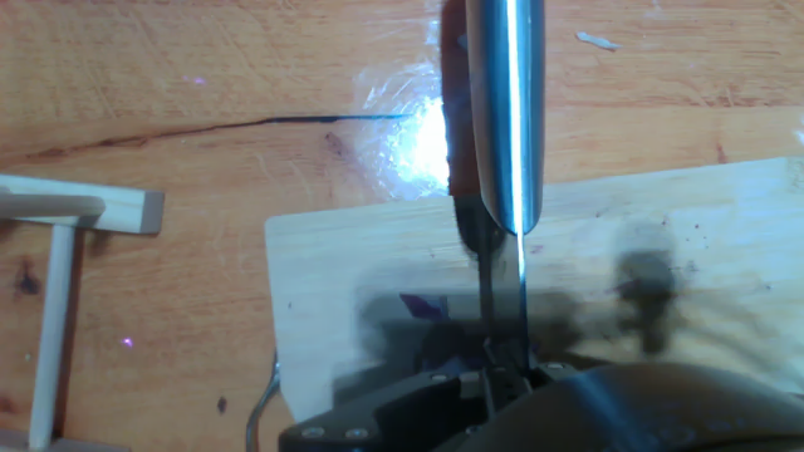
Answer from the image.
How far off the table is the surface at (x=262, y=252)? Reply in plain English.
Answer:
It's 0.0 centimetres up.
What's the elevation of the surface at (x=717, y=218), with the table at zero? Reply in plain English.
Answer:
Its height is 1.6 centimetres.
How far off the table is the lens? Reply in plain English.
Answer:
The camera is at 27.7 centimetres.
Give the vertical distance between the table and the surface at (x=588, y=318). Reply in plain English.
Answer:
Its height is 1.5 centimetres.
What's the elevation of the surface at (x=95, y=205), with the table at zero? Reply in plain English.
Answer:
It's 2.5 centimetres up.
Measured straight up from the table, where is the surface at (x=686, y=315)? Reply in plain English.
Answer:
Its height is 1.6 centimetres.
